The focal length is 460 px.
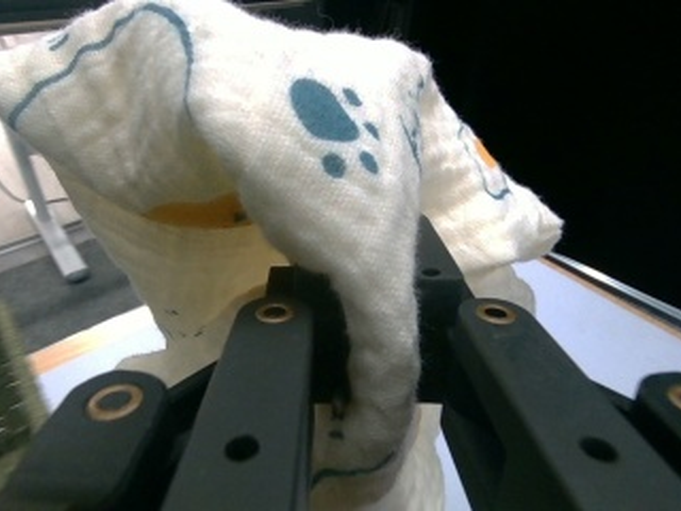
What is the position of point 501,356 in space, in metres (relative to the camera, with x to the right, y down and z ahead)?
(0.023, 0.015, 0.067)

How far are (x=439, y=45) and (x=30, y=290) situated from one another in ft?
4.539

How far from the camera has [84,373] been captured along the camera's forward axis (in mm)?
369

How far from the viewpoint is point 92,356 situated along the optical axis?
38.3 centimetres

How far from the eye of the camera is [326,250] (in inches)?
2.97

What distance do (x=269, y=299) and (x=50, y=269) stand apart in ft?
5.217

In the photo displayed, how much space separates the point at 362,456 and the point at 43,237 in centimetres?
168.7

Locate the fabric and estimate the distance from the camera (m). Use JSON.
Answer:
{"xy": [324, 160], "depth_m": 0.074}

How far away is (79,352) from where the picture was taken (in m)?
0.390

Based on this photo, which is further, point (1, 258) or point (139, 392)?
point (1, 258)

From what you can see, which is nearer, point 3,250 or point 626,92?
point 626,92

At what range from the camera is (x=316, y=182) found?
2.89 inches

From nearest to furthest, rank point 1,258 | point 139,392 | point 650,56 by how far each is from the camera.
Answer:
point 139,392 < point 650,56 < point 1,258

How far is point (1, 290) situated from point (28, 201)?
0.457m

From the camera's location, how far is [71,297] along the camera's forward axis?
131.7cm

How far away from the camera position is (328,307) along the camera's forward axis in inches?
3.30

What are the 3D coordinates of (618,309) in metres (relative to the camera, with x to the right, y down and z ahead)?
(0.290, 0.057, 0.490)

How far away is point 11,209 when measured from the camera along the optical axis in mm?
1617
